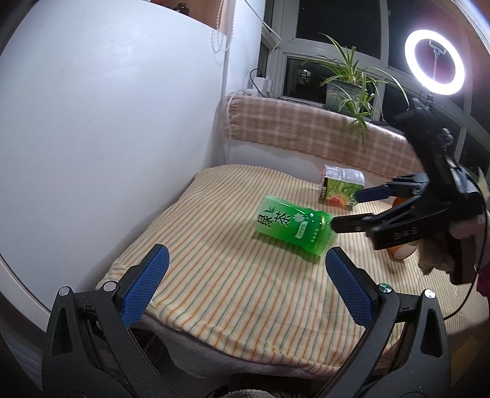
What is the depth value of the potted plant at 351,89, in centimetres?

47

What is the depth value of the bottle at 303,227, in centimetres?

25

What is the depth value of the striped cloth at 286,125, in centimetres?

50

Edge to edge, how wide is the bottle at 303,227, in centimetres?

6

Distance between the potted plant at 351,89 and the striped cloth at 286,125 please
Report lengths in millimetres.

273

